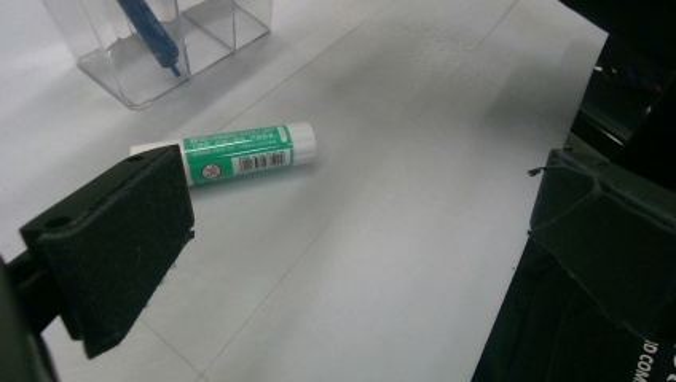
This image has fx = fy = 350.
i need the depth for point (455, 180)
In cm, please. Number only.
24.1
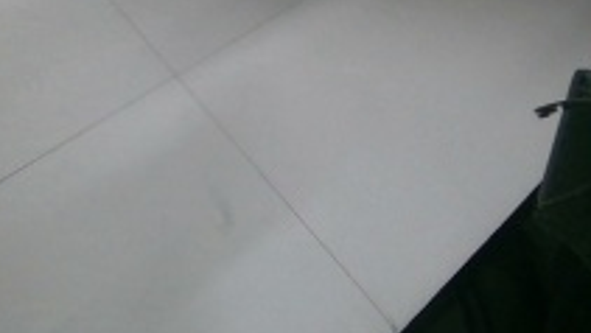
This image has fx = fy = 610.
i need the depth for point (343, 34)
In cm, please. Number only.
23.6
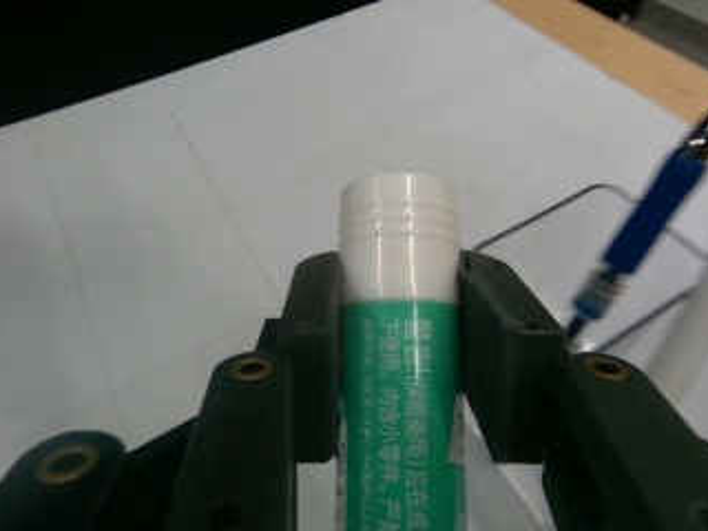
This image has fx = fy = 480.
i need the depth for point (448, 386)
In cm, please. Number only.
7.4
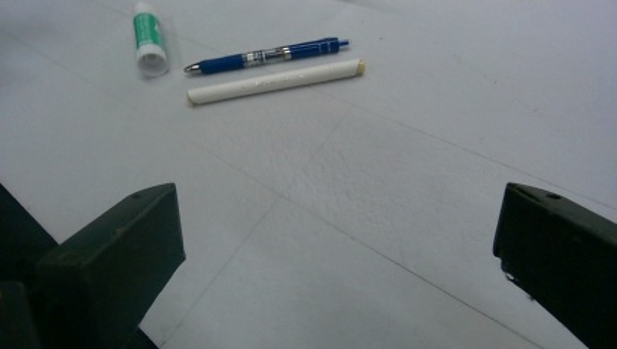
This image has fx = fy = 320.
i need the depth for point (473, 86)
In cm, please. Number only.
23.7
